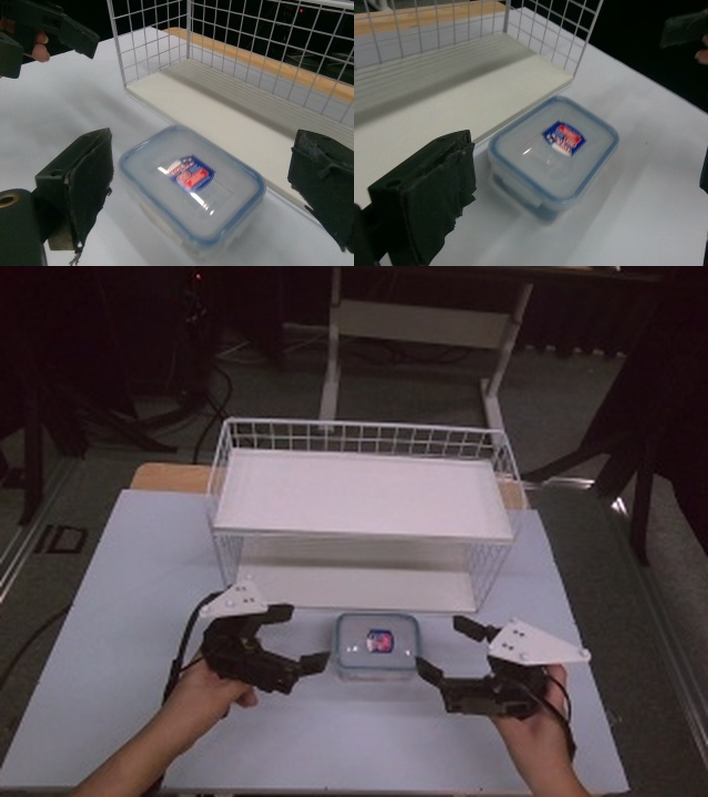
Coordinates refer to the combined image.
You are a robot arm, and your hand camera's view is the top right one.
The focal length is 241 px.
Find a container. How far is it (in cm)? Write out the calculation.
Position in the image: (553, 152)
Edge pixels: (511, 124), (588, 182)
Apparent span = √((588 − 511)² + (182 − 124)²) = 96 px
Actual span ≈ 9.0 cm
Depth = focal length × actual span / apparent span = 241 × 9.0 / 96 = 22.6 cm
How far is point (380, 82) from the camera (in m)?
0.261
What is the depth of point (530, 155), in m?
0.209
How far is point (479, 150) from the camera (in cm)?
25.8
